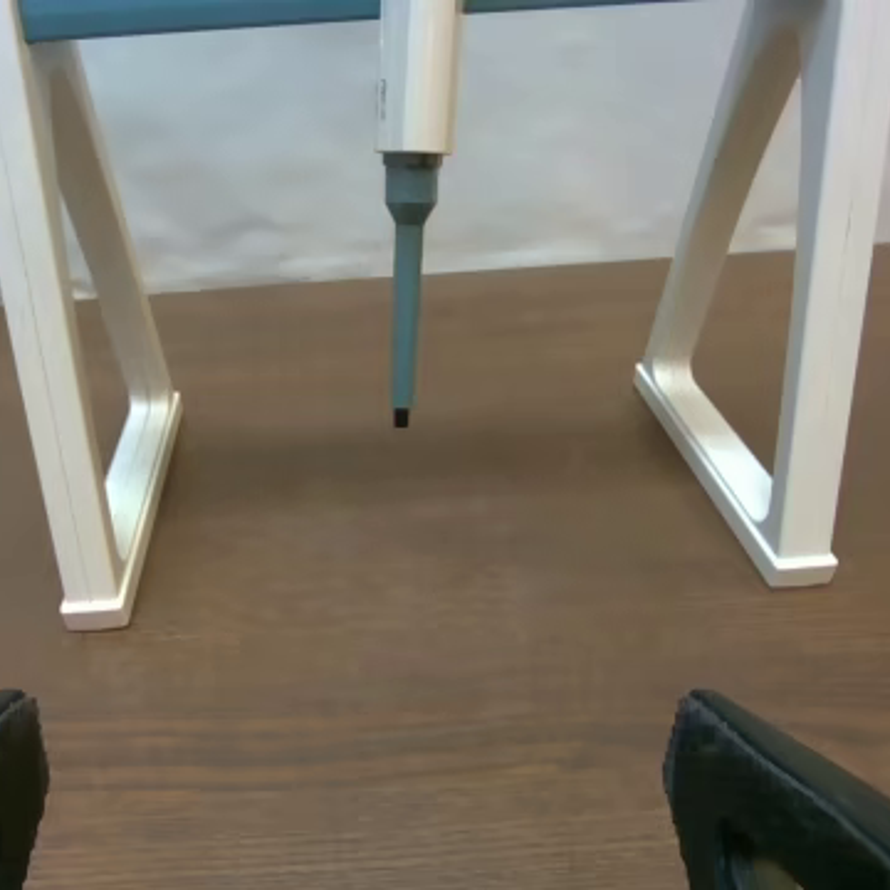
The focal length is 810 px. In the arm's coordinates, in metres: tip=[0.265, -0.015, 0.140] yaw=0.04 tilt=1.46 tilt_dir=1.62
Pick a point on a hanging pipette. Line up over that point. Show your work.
Hanging pipette: at (419, 100)
Going straight down, the gripper lands: below the picture
Offset right in the picture ≈ 0.015 m
Offset up in the picture ≈ 0.184 m
Picture right, in the arm's axes = (cos(yaw), sin(yaw)) = (cos(0.04), sin(0.04)) = (0.999, 0.040)
Picture up, in the arm's axes = (-sin(yaw), cos(yaw)) = (-0.040, 0.999)
Move = offset right × picture right + offset up × picture up = 0.015 × (0.999, 0.040) + 0.184 × (-0.040, 0.999) = (0.008, 0.184) m
Goal = tip + move = (0.265, -0.015) + (0.008, 0.184) = (0.273, 0.169) m
Distance to move = √(0.008² + 0.184²) = 0.184 m
Lined up before the move (within 0.02 m)? 0.184 ≥ 0.02, so no
